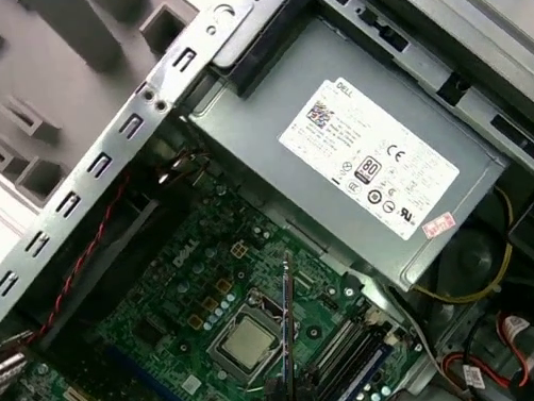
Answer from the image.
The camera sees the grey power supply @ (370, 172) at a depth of 20 cm.
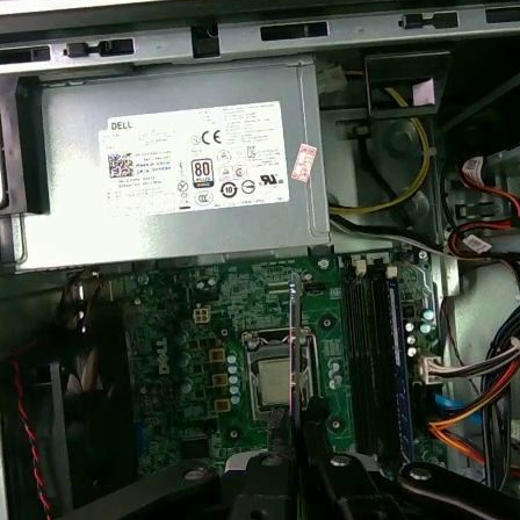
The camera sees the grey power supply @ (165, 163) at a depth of 19 cm.
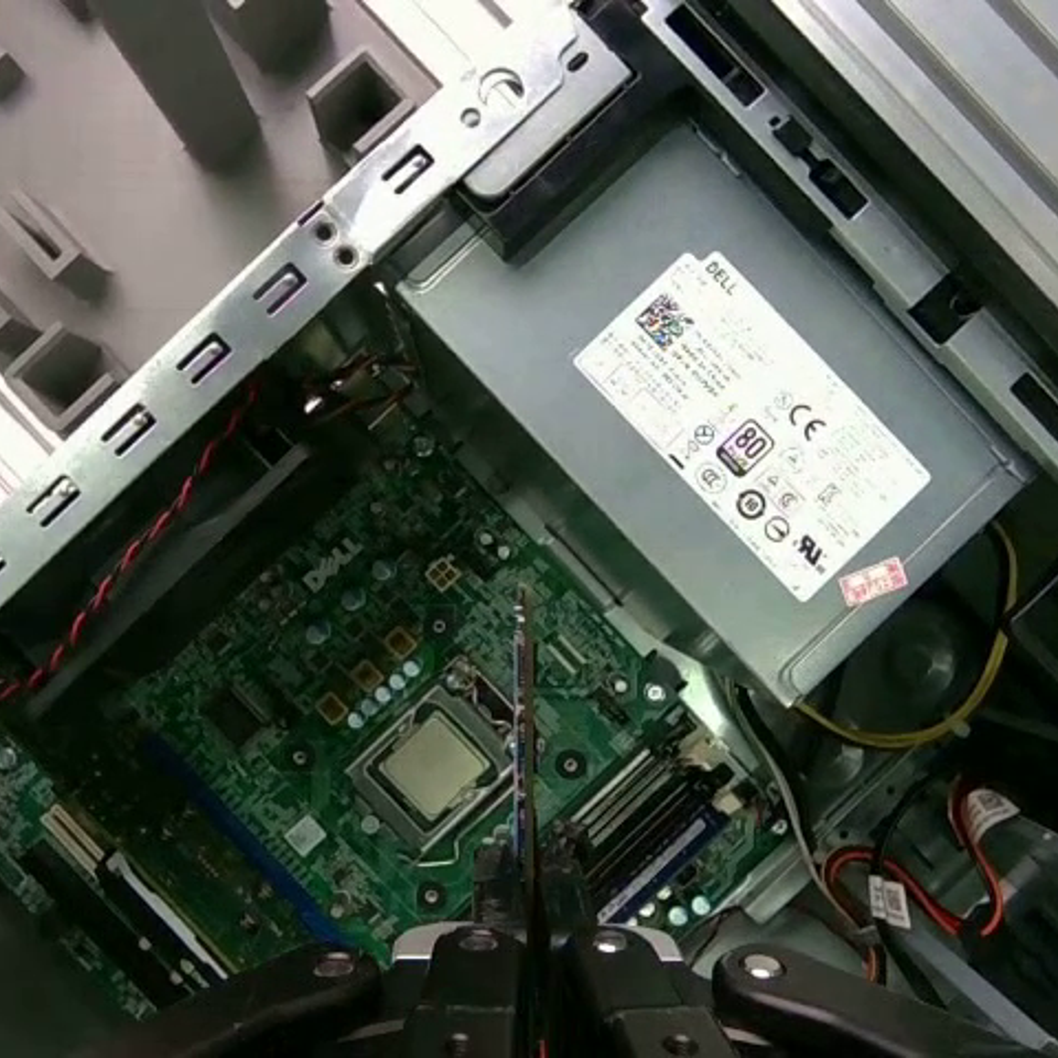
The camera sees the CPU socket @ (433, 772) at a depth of 34 cm.
